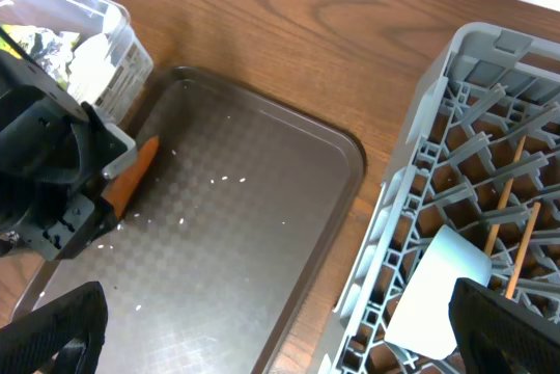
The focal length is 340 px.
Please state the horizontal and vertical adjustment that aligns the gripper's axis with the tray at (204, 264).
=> left: 9.0 cm, down: 18.1 cm
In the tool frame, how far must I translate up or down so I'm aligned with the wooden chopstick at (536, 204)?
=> down: 9.5 cm
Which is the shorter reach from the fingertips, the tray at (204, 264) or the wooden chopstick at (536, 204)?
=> the tray
